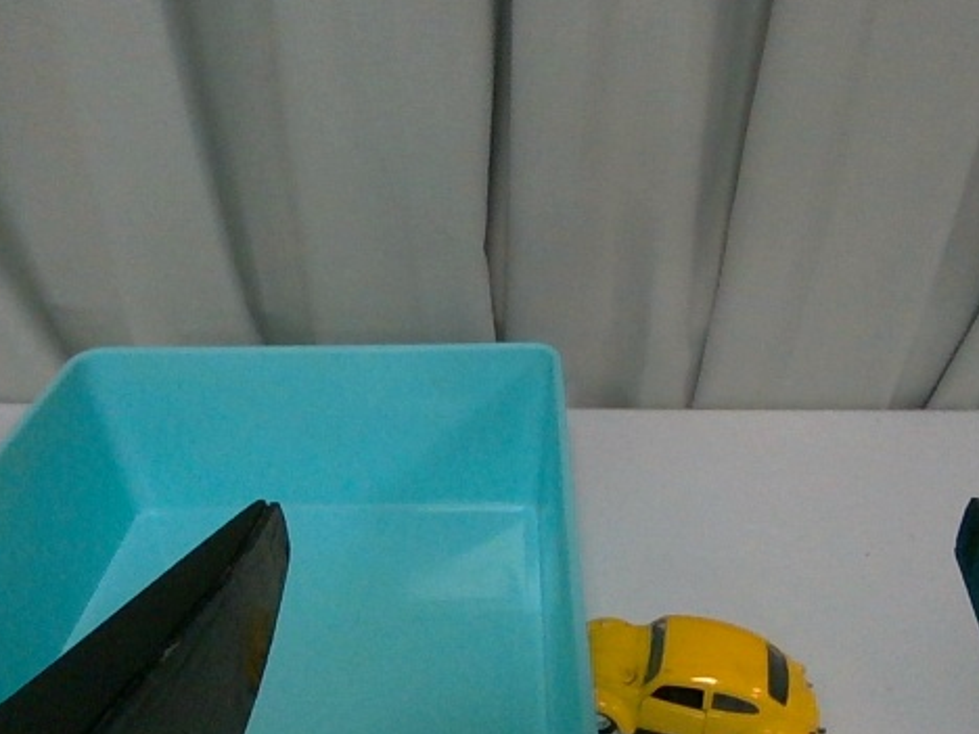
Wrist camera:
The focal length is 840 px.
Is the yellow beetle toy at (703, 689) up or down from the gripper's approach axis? The gripper should go down.
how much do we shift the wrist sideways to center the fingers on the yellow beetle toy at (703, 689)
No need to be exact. 6 cm right or so.
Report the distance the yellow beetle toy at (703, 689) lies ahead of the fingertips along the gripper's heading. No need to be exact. That'd be 13 cm.
